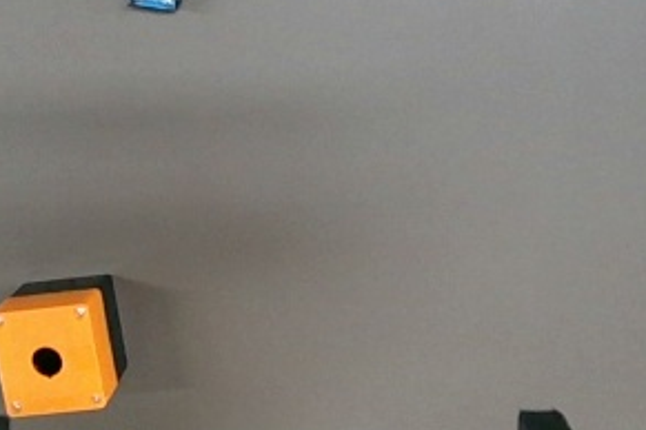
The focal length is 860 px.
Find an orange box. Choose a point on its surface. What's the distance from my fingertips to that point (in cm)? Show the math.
Where the fingertips would meet: at (265, 429), depth ≈ 16.4 cm
Orange box: at (58, 344), depth ≈ 59.4 cm
Ahead = object depth − fingertip depth = 59.4 − 16.4 = 43.0 cm
Right of the fingertips ≈ -17.2 cm
Down from the fingertips ≈ 9.9 cm
Total distance = √(ahead² + right² + down²) = √(43.0² + (-17.2)² + 9.9²) = 47.4 cm
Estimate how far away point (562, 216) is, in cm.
62.9
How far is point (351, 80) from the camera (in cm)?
61.9
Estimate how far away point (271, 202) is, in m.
0.636
